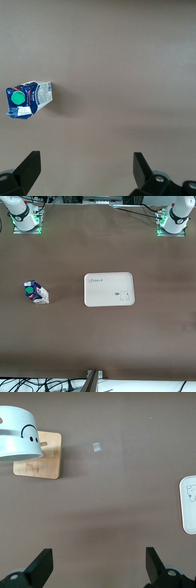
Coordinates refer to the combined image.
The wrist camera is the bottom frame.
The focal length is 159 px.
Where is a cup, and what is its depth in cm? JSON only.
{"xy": [13, 434], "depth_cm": 27.5}
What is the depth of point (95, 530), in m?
0.587
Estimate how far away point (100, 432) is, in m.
0.556
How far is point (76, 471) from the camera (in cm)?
56.7
